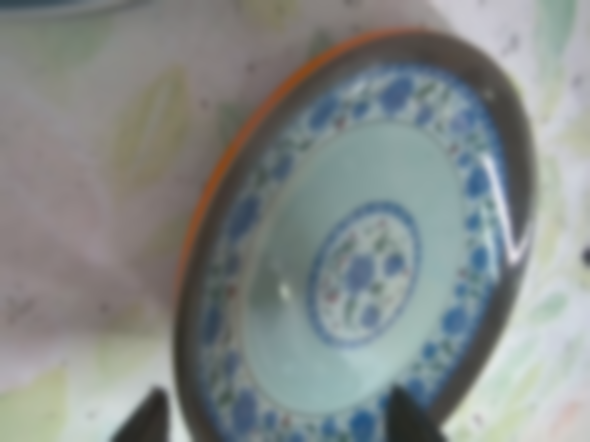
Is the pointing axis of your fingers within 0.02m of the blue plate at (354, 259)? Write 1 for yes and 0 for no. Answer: 0
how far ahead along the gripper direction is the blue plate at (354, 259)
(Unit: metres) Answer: 0.041
